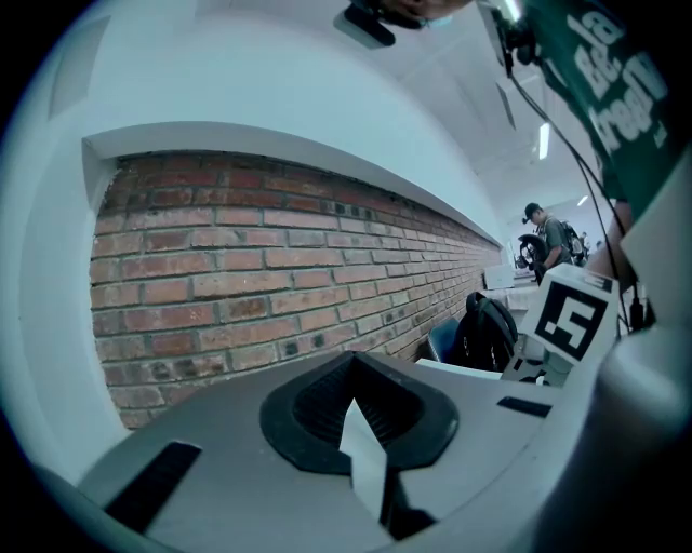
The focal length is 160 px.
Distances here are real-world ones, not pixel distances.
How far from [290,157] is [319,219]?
0.681ft

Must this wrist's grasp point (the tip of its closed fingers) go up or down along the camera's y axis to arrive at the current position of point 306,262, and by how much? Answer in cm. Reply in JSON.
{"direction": "up", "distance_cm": 9.1}

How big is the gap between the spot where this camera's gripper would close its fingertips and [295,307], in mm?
341

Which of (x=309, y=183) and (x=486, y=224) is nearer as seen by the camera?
(x=309, y=183)

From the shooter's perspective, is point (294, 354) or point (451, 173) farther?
point (451, 173)

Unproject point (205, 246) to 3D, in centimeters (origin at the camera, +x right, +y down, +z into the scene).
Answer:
(-33.6, -7.0, 31.1)

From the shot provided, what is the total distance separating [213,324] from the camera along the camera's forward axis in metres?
0.300

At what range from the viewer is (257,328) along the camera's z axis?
1.165 ft

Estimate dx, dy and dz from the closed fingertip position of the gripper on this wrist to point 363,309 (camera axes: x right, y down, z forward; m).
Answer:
(0.044, 0.059, 0.432)

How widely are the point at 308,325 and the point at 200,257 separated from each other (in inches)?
12.64

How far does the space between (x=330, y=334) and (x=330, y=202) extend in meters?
0.429

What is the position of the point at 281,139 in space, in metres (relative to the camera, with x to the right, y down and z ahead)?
(-0.167, -0.342, 0.321)

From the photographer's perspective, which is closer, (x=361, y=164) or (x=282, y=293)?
(x=282, y=293)

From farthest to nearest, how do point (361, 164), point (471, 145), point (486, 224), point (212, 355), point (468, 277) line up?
point (471, 145), point (486, 224), point (468, 277), point (361, 164), point (212, 355)

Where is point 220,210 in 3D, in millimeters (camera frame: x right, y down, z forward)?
(-325, -168, 335)

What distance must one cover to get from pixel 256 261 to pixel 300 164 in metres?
0.362

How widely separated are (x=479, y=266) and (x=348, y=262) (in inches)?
69.76

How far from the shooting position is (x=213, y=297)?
0.309 meters

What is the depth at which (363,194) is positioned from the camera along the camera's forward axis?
0.625m

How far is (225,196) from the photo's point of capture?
0.344 m

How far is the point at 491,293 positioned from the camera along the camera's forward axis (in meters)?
1.334

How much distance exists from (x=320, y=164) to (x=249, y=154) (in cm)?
22.5

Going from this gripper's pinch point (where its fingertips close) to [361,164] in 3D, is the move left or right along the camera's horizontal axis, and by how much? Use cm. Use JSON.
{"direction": "right", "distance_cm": 3.5}

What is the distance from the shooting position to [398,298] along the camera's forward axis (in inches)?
25.55

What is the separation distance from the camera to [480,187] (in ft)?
6.931

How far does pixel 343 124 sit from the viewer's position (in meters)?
0.407

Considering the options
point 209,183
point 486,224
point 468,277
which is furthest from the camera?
point 486,224
